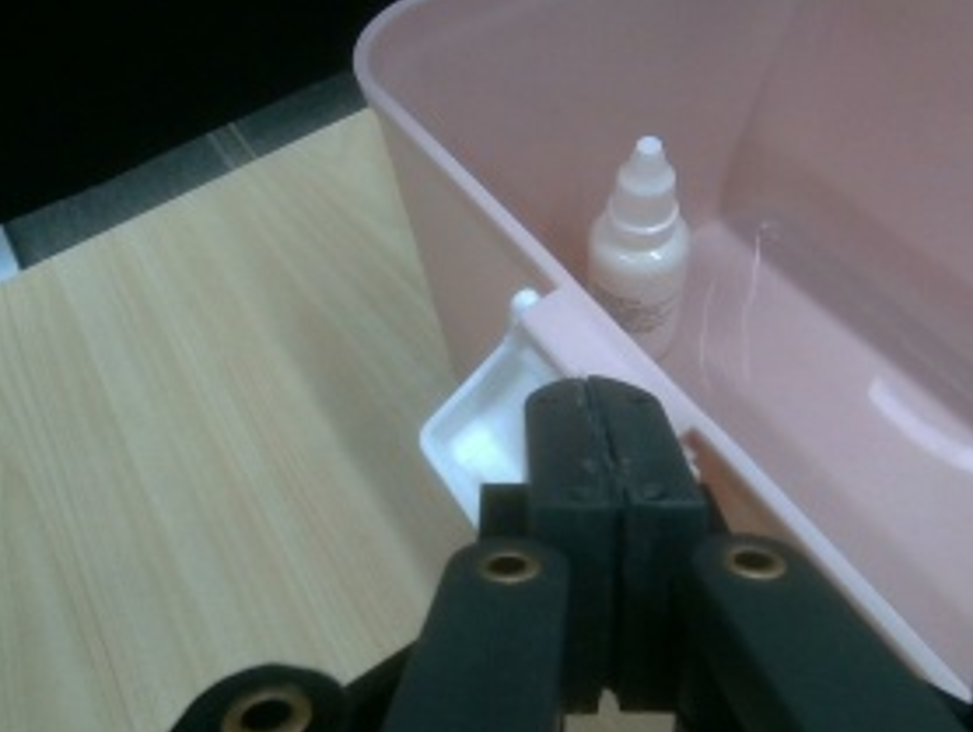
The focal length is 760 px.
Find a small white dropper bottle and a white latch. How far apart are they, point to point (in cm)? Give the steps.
Small white dropper bottle: pixel (638, 239), depth ≈ 21.7 cm
White latch: pixel (477, 429), depth ≈ 13.6 cm
Gap across the image ≈ 6.5 cm
Depth gap = 21.7 - 13.6 = 8.1 cm
Distance = sqrt(gap across the image^2 + depth gap^2) = sqrt(6.5^2 + 8.1^2) = 10.4 cm
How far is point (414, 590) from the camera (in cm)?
22.8
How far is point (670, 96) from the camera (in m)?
0.238
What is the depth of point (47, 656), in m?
0.226
